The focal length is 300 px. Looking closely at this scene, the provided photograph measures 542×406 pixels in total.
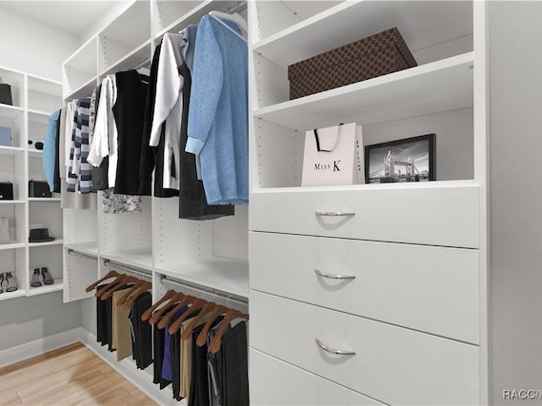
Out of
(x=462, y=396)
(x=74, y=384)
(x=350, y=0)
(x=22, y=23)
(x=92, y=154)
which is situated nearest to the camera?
(x=462, y=396)

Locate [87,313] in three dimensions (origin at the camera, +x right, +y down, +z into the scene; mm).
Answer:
(-1718, 1032, 2813)

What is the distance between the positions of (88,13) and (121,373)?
3.01 m

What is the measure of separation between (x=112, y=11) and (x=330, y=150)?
267 centimetres

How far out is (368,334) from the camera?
856 millimetres

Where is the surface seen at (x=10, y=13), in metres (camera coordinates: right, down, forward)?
(-2.22, -1.61, 2.55)

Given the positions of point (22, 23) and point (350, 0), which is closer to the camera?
point (350, 0)

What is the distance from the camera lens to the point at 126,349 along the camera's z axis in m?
1.85

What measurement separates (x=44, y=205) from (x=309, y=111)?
107 inches

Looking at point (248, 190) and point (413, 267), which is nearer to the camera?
point (413, 267)

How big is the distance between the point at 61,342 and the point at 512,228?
134 inches

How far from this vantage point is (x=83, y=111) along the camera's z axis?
2041mm

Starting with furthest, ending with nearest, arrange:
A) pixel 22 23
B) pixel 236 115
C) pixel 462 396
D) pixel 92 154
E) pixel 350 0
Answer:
pixel 22 23, pixel 92 154, pixel 236 115, pixel 350 0, pixel 462 396

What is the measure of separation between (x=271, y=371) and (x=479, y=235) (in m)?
0.81

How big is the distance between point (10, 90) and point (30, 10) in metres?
0.76

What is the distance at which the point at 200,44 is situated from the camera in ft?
4.00

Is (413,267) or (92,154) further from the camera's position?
(92,154)

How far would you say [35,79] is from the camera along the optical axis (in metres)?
2.47

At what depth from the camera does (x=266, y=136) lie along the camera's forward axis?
4.07 feet

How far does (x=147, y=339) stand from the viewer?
172 cm

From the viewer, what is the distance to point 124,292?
1856 millimetres

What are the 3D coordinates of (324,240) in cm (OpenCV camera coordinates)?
(17, 12, 95)

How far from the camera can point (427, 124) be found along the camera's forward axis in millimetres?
1159
